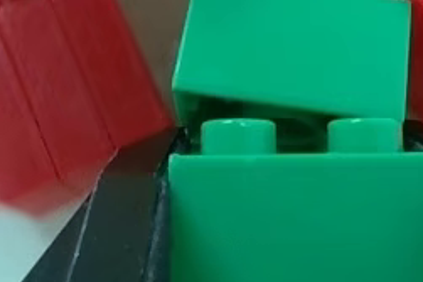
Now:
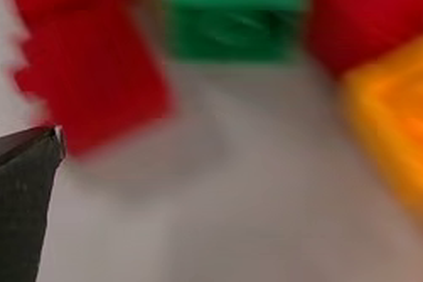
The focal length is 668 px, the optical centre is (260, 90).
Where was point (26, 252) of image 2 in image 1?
on the gripper
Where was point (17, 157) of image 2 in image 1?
on the gripper
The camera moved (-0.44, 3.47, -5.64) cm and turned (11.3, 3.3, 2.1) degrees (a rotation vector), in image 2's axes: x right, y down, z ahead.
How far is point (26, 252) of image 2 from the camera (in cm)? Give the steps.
In image 1: it moves with the camera, so can't triangulate
Estimated depth ≈ 8.8 cm
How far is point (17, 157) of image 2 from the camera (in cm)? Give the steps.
In image 1: it moves with the camera, so can't triangulate
Estimated depth ≈ 8.8 cm
